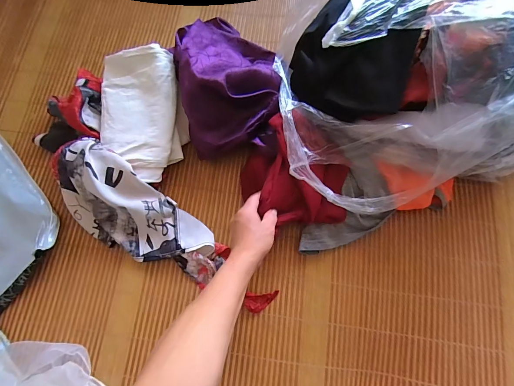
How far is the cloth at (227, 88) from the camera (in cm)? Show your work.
Edges: (217, 17), (217, 158)
Real size ≈ 24.2 cm
Size in the image = 158 − 17 = 141 px
Focal length ≈ 290 px
Distance = focal length × real size / size in the image = 290 × 24.2 / 141 = 49.8 cm
